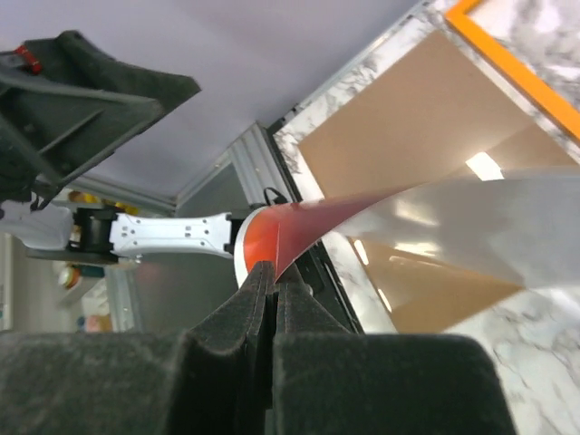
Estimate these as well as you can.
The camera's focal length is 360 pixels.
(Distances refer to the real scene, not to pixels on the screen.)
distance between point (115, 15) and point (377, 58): 0.425 meters.
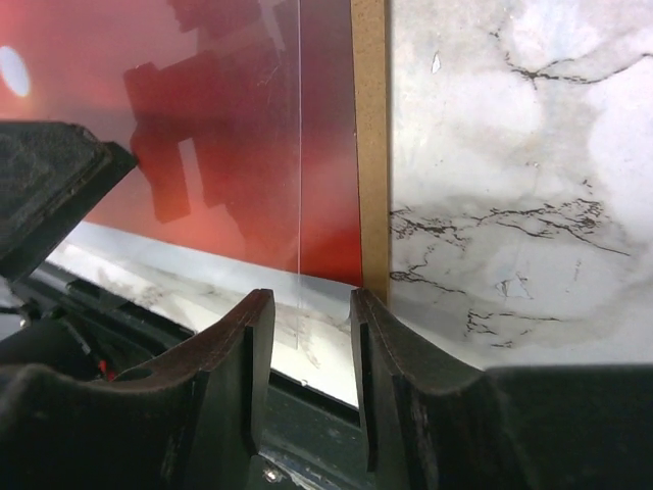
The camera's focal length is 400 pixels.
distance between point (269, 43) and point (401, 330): 0.097 meters.
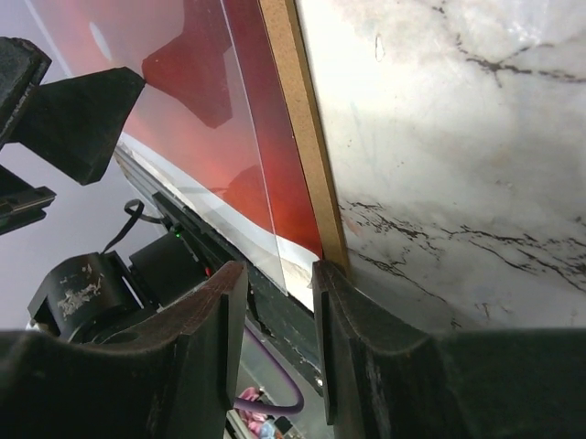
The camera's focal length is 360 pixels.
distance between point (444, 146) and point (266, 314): 0.256 meters.
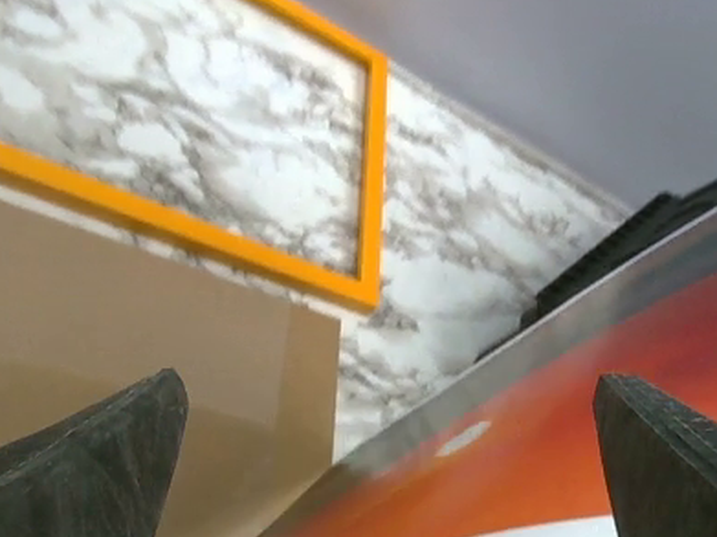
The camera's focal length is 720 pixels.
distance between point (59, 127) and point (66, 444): 0.524 meters.
